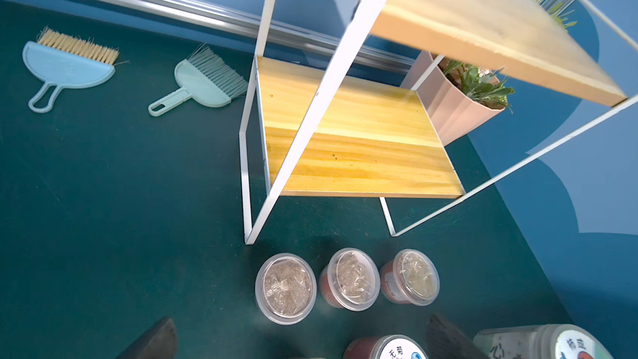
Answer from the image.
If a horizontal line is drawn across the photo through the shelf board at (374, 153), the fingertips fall below it.
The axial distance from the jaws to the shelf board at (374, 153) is 24 cm.
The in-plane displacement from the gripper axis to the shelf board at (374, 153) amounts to 10 cm to the right and 4 cm down.
